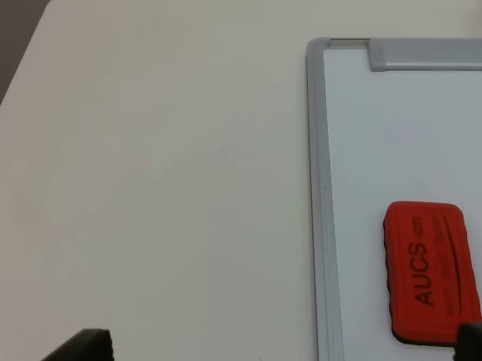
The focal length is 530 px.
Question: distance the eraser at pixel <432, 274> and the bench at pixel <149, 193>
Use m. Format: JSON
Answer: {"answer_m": 0.236}

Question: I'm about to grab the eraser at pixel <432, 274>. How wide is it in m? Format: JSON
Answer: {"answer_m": 0.057}

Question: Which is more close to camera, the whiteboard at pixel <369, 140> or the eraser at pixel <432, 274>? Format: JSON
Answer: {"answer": "eraser"}

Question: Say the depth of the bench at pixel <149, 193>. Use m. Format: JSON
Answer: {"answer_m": 0.449}

